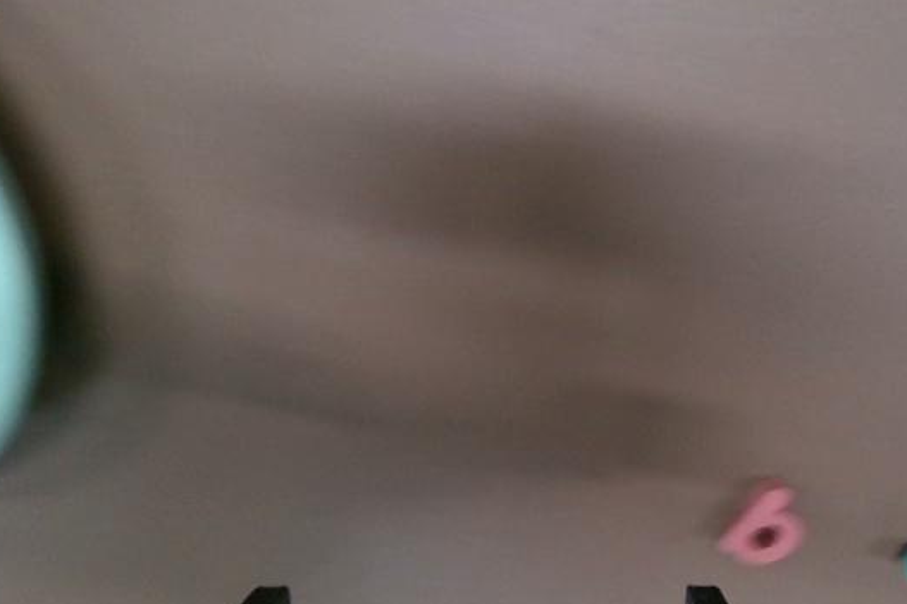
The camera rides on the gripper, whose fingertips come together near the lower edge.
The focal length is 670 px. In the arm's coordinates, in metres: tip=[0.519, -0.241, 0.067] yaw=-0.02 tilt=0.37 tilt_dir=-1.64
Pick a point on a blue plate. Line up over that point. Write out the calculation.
Blue plate: pixel (7, 271)
Going straight down, the gripper lands at: (505, 426)
Gap right in the image ≈ -0.143 m
Gap up in the image ≈ 0.065 m
Image right, in the arm's axes = (cos(yaw), sin(yaw)) = (cos(-0.02), sin(-0.02)) = (1.000, -0.020)
Image up, in the arm's axes = (-sin(yaw), cos(yaw)) = (0.020, 1.000)
Move = gap right * image right + gap up * image up = -0.143 * (1.000, -0.020) + 0.065 * (0.020, 1.000) = (-0.142, 0.068) m
New position = tip + move = (0.519, -0.241) + (-0.142, 0.068) = (0.377, -0.173) m
Length of the move = sqrt((-0.142)^2 + 0.068^2) = 0.157 m
Lined up to begin with (within 0.02 m)? 0.157 >= 0.02, so no
